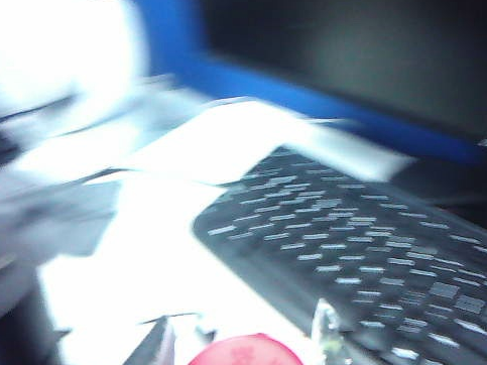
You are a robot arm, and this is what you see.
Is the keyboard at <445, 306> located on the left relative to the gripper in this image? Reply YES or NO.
NO

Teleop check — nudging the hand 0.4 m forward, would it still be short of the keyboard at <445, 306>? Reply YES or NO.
NO

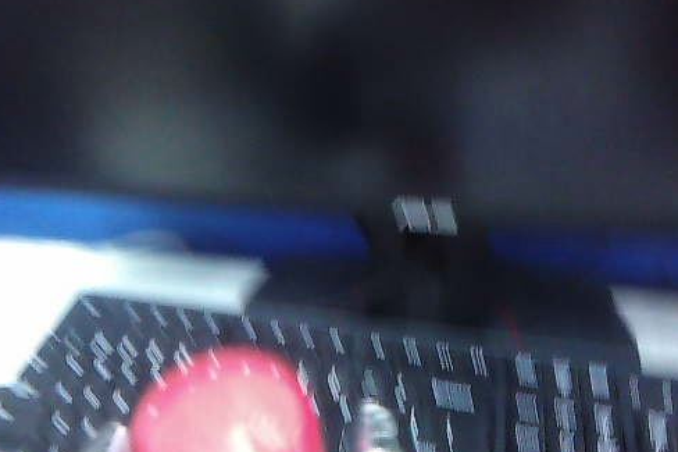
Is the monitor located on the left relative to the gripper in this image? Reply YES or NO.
NO

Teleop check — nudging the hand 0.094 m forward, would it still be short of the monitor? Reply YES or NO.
YES

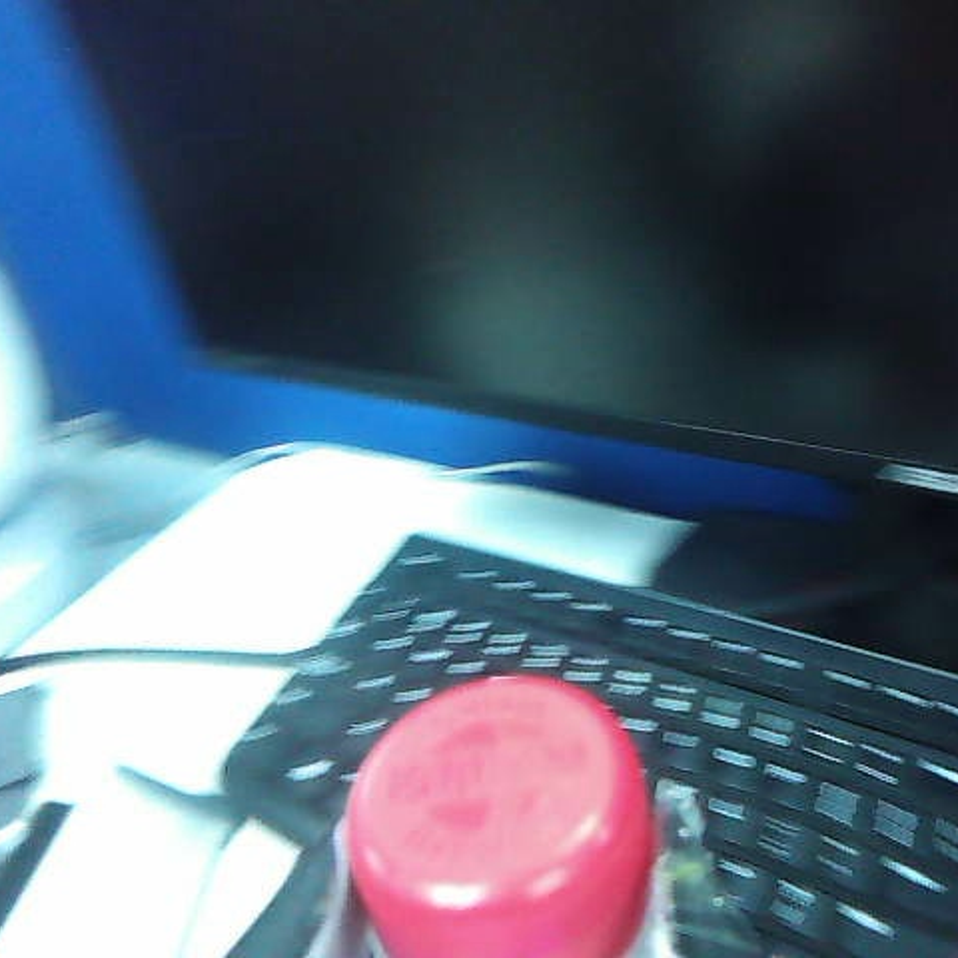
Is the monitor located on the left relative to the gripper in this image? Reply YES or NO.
NO

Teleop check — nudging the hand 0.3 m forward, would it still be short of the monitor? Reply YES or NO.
NO

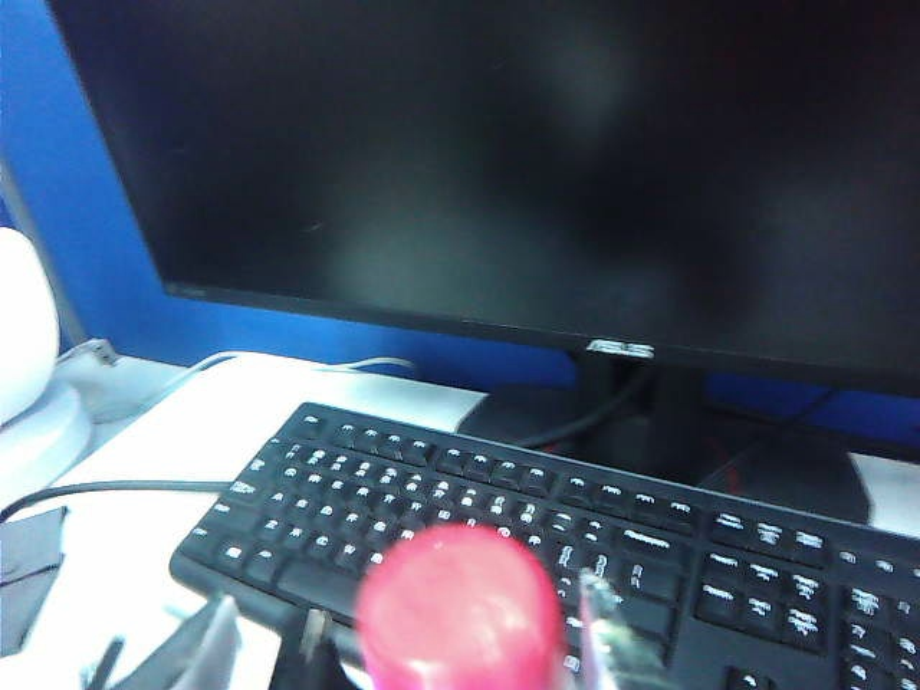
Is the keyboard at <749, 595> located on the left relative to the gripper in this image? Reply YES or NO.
NO

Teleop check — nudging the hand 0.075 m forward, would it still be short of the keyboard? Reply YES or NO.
YES

